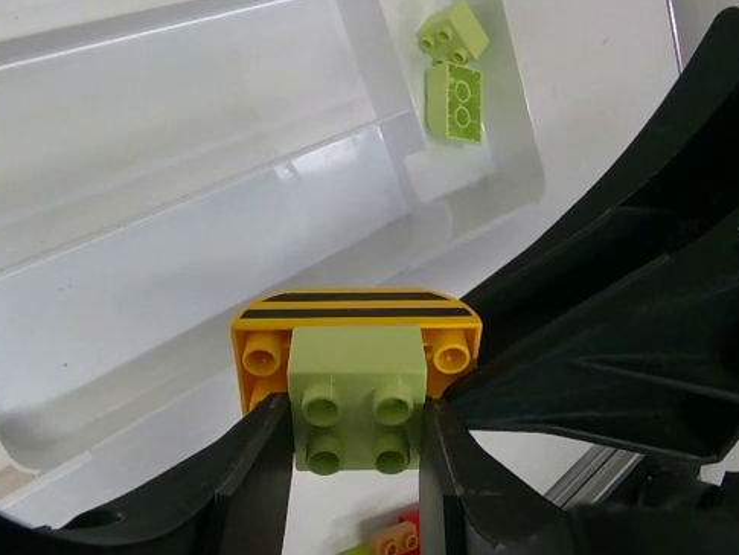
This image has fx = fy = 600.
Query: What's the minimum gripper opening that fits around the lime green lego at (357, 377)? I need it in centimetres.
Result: Approximately 3.1 cm
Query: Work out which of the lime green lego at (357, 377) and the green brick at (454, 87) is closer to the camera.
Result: The lime green lego
